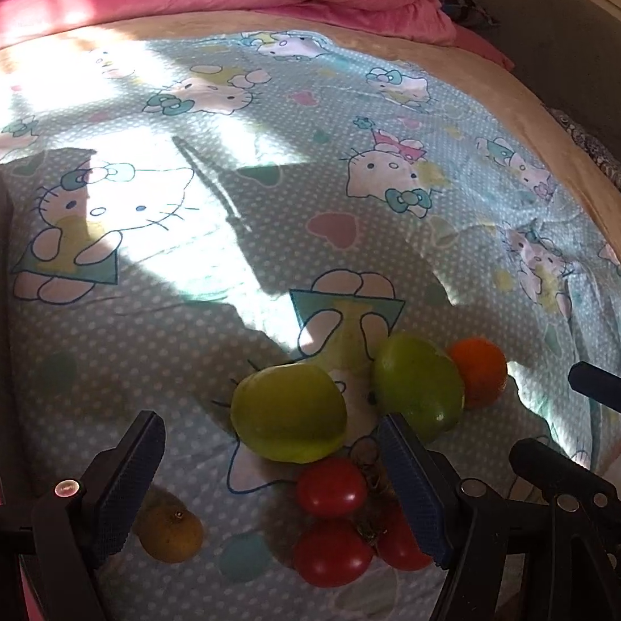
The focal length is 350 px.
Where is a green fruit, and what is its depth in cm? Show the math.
Position in the image: (289, 413)
Edge pixels: (232, 424), (345, 406)
Size in pixels = √((345 - 232)² + (424 - 406)²) = 114 px
Actual size ≈ 4.3 cm
Depth = focal length · actual size / size in pixels = 350 · 4.3 / 114 = 13.2 cm
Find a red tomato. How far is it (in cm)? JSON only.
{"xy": [333, 554], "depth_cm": 10.7}
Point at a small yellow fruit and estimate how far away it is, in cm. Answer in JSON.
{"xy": [169, 531], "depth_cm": 10.3}
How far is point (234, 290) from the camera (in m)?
0.169
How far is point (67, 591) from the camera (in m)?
0.040
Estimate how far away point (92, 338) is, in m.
0.142
